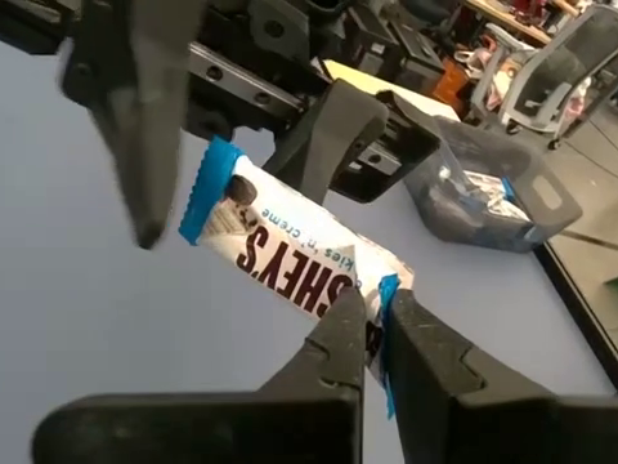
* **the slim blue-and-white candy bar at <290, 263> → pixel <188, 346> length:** 18 cm
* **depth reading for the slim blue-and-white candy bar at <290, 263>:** 12 cm
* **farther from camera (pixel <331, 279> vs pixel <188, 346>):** pixel <188, 346>
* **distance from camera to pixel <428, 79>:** 216 cm
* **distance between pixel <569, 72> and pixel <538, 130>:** 33 cm
